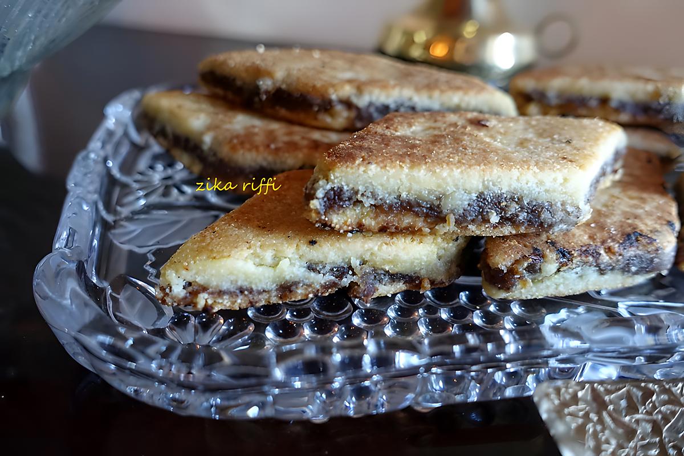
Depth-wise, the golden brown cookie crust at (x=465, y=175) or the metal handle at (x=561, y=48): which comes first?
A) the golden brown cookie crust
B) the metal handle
A)
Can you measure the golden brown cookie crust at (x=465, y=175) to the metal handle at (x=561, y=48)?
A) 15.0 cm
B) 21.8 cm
B)
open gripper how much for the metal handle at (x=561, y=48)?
1.9 cm
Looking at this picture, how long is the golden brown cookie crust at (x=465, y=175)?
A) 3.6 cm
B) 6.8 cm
B)
